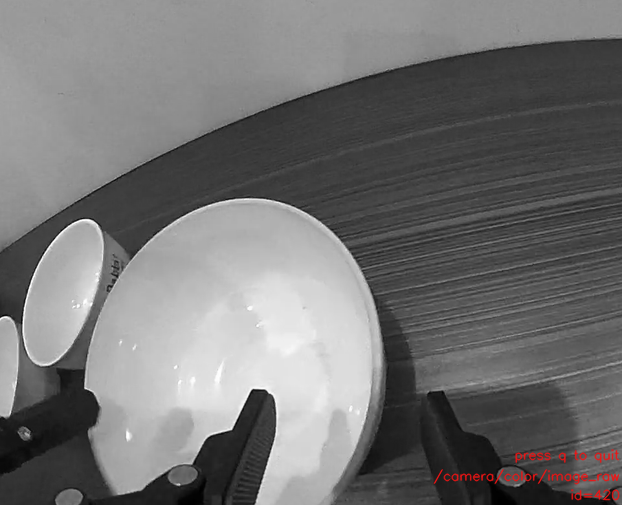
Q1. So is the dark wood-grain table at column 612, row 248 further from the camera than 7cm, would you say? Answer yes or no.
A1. Yes.

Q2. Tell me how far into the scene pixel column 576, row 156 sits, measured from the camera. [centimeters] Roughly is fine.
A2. 20cm.

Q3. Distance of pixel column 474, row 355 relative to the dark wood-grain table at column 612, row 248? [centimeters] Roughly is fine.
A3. 10cm.

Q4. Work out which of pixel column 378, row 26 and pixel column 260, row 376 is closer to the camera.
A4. Pixel column 260, row 376.

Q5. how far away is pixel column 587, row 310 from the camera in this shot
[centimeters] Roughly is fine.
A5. 16cm.

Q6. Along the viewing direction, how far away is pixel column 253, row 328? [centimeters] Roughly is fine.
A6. 20cm.

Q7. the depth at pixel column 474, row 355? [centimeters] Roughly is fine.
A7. 18cm.

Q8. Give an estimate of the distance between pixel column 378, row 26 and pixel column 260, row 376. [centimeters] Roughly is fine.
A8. 25cm.

